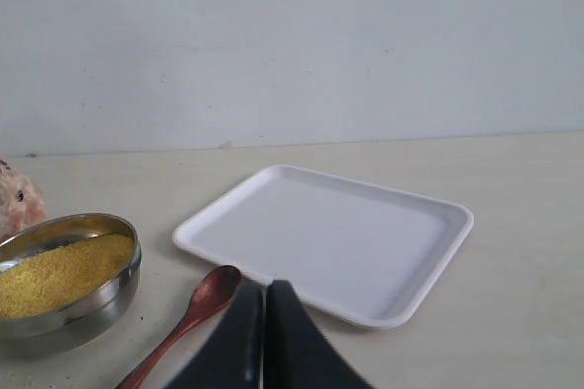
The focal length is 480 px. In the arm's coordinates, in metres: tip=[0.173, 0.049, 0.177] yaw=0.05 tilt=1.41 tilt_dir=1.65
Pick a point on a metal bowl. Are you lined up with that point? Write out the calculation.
Metal bowl: at (57, 330)
Where the gripper would land if it went straight down: below the picture
Offset right in the picture ≈ -0.175 m
Offset up in the picture ≈ 0.169 m
Picture right, in the arm's axes = (cos(yaw), sin(yaw)) = (cos(0.05), sin(0.05)) = (0.999, 0.050)
Picture up, in the arm's axes = (-sin(yaw), cos(yaw)) = (-0.050, 0.999)
Move = offset right × picture right + offset up × picture up = -0.175 × (0.999, 0.050) + 0.169 × (-0.050, 0.999) = (-0.183, 0.160) m
Goal = tip + move = (0.173, 0.049) + (-0.183, 0.160) = (-0.010, 0.209) m
Distance to move = √((-0.183)² + 0.160²) = 0.243 m
Lined up (within 0.02 m)? 0.243 ≥ 0.02, so no
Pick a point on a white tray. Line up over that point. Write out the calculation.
White tray: at (361, 250)
Where the gripper would land if it went straight down: below the picture
Offset right in the picture ≈ 0.062 m
Offset up in the picture ≈ 0.278 m
Picture right, in the arm's axes = (cos(yaw), sin(yaw)) = (cos(0.05), sin(0.05)) = (0.999, 0.050)
Picture up, in the arm's axes = (-sin(yaw), cos(yaw)) = (-0.050, 0.999)
Move = offset right × picture right + offset up × picture up = 0.062 × (0.999, 0.050) + 0.278 × (-0.050, 0.999) = (0.048, 0.281) m
Goal = tip + move = (0.173, 0.049) + (0.048, 0.281) = (0.221, 0.330) m
Distance to move = √(0.048² + 0.281²) = 0.285 m
Lined up to begin with (within 0.02 m)? 0.285 ≥ 0.02, so no
